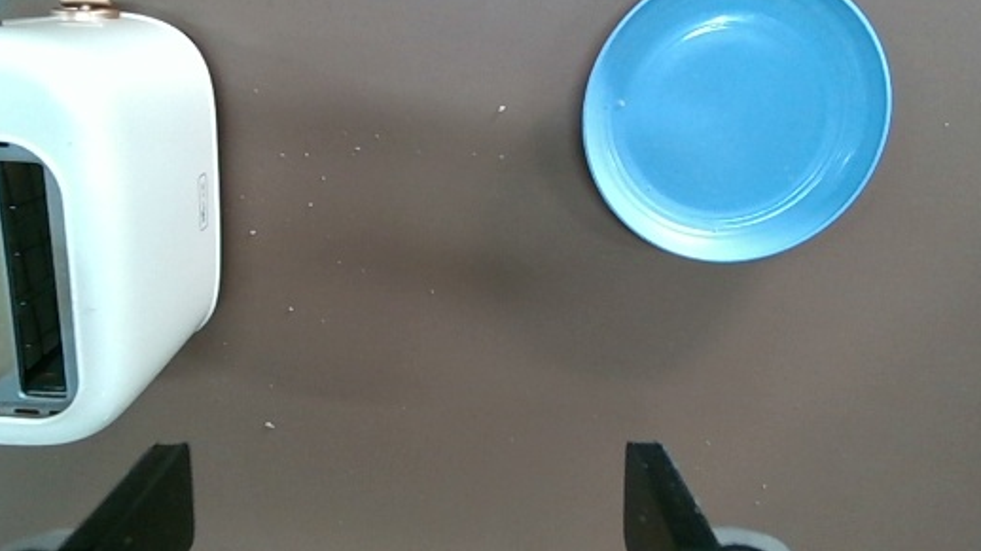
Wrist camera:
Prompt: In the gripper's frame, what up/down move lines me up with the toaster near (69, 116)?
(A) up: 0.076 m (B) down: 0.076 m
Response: A

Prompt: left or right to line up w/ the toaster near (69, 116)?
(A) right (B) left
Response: B

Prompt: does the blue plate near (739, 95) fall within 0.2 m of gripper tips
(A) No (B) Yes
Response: A

